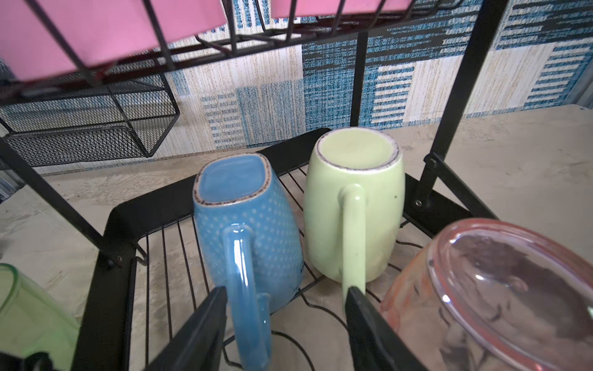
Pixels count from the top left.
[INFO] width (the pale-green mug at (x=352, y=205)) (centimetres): 7.0
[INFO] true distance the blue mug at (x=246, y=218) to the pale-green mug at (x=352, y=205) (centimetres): 6.5
